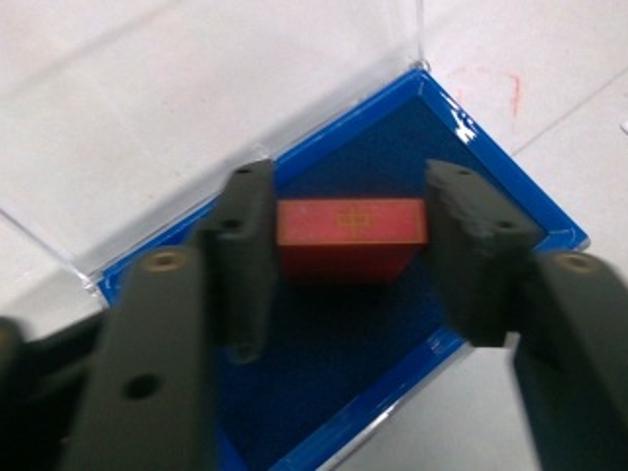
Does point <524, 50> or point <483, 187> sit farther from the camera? Point <524, 50>.
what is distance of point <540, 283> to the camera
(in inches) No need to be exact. 3 inches.
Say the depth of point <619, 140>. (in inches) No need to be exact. 6 inches.
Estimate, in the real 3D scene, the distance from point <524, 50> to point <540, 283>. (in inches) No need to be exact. 6 inches.
